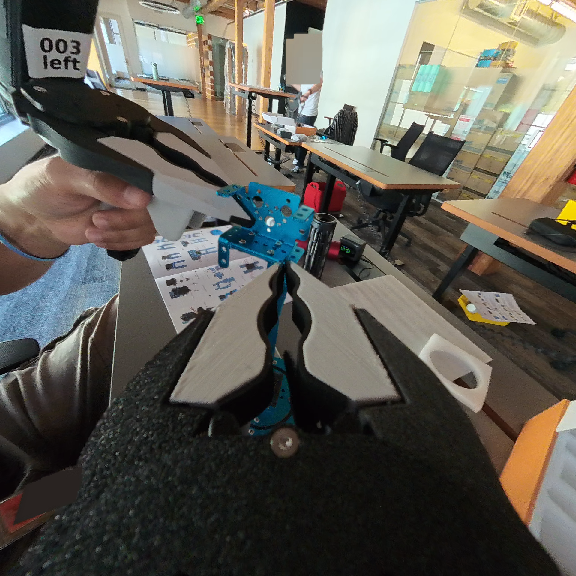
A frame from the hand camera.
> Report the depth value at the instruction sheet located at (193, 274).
60.4cm
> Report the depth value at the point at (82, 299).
144.6cm
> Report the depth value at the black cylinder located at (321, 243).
56.4cm
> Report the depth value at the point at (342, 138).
354.6cm
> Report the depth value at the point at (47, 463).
41.2cm
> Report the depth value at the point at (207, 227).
84.4cm
